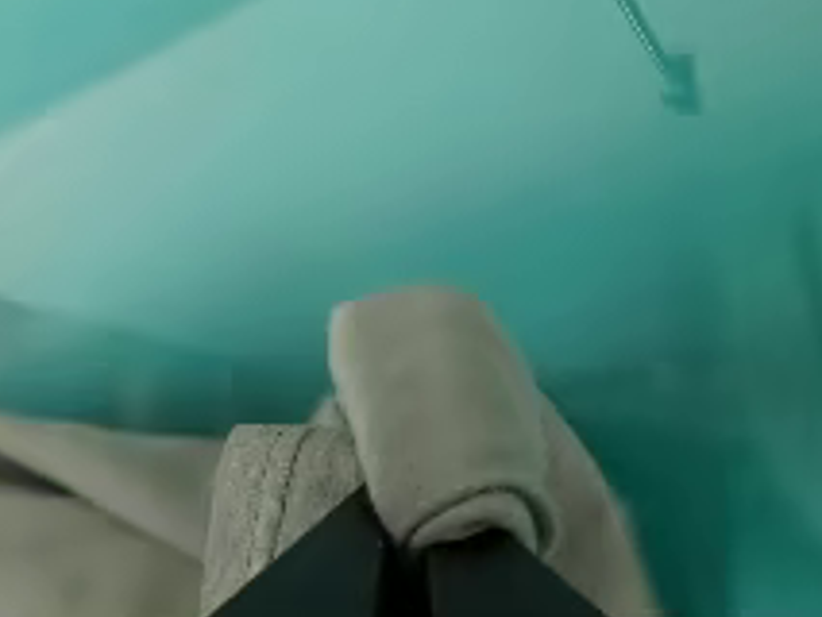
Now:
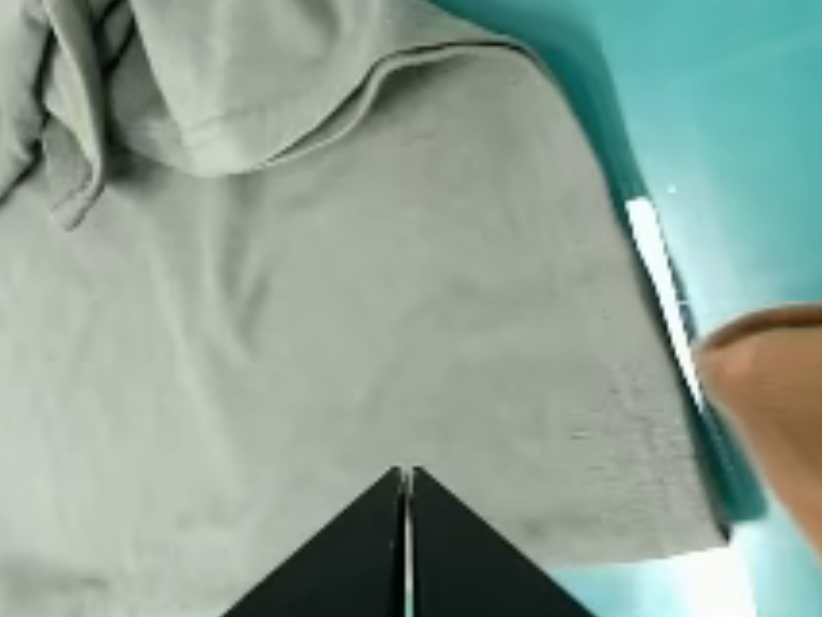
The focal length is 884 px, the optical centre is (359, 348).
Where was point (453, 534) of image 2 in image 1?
on the gripper
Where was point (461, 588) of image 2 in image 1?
on the gripper
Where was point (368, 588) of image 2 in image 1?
on the gripper
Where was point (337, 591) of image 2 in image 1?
on the gripper
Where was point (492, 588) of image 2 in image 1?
on the gripper
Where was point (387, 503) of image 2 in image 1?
on the gripper
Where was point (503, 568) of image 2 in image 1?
on the gripper
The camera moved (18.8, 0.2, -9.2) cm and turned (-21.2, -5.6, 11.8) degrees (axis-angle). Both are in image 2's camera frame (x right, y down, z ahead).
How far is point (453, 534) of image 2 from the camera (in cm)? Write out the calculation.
In image 1: it moves with the camera, so can't triangulate
Depth by eye ≈ 13.3 cm
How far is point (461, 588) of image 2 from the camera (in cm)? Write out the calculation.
In image 1: it moves with the camera, so can't triangulate
Depth by eye ≈ 11.5 cm
